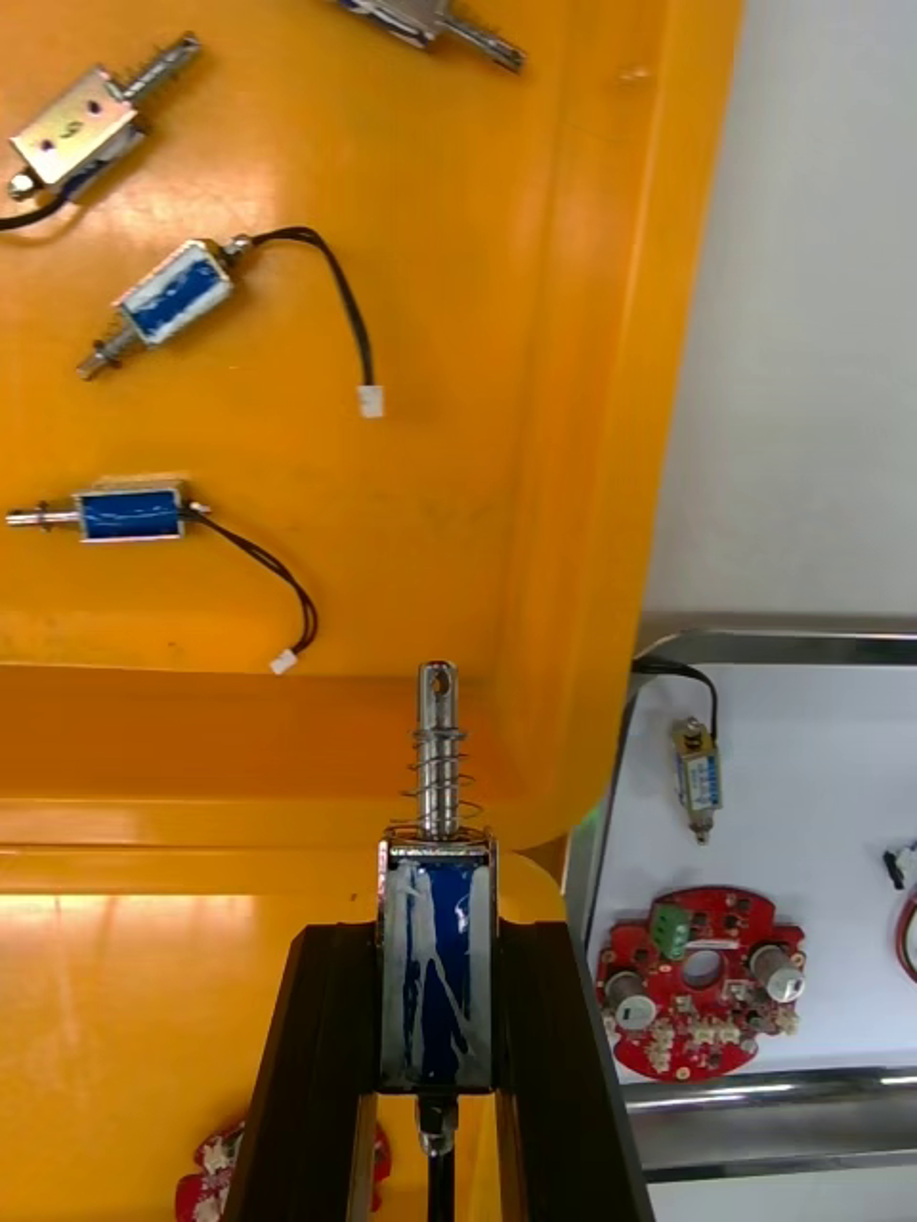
Q: Is the breadth of the metal cylinder located at (772,969) smaller than 0.029 metres?
[a] Yes [b] No
A: a
